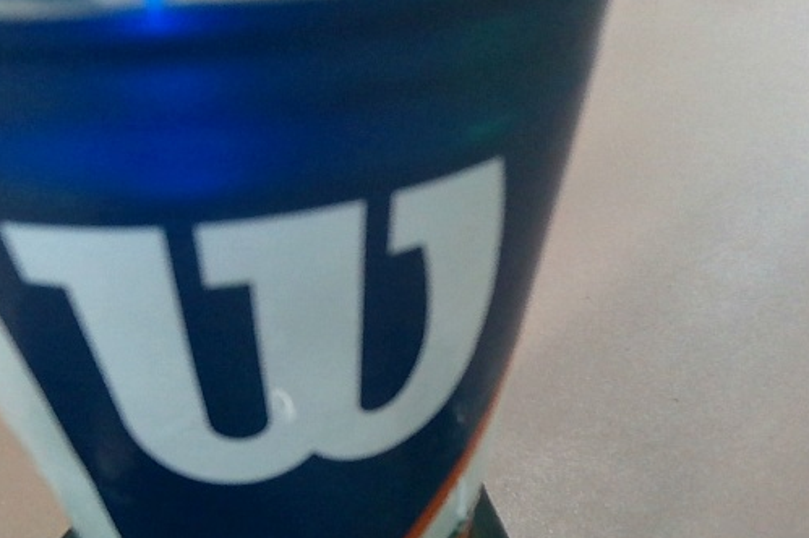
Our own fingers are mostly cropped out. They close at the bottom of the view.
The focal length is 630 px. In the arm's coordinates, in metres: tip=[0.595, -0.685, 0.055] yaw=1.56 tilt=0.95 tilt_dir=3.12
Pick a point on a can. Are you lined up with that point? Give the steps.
Can: pixel (208, 162)
Going straight down, the gripper lands at: (298, 528)
Offset right in the picture ≈ -0.004 m
Offset up in the picture ≈ -0.023 m, after correcting for the viewing angle (in raw pixels, the point is above the landing spot)
Picture right, in the arm's axes = (cos(yaw), sin(yaw)) = (cos(1.56), sin(1.56)) = (0.011, 1.000)
Picture up, in the arm's axes = (-sin(yaw), cos(yaw)) = (-1.000, 0.011)
Move = offset right * picture right + offset up * picture up = -0.004 * (0.011, 1.000) + (-0.023) * (-1.000, 0.011) = (0.023, -0.004) m
Goal = tip + move = (0.595, -0.685) + (0.023, -0.004) = (0.618, -0.689) m
Distance to move = sqrt(0.023^2 + (-0.004)^2) = 0.023 m
Lined up (within 0.02 m)? 0.023 >= 0.02, so no
